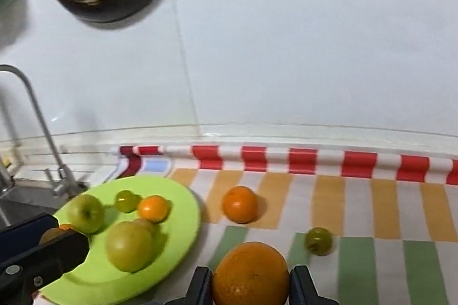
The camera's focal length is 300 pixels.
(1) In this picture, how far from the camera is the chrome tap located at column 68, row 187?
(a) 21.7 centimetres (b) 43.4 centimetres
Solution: (b) 43.4 centimetres
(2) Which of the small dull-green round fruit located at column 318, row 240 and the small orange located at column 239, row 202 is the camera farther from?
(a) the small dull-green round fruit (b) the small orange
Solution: (b) the small orange
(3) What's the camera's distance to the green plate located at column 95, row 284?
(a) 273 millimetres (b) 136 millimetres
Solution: (a) 273 millimetres
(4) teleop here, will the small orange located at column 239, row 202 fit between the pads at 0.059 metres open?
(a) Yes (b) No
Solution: (a) Yes
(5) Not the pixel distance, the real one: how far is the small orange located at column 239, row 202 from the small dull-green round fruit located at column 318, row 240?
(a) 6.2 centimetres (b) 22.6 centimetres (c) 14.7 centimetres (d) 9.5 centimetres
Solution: (d) 9.5 centimetres
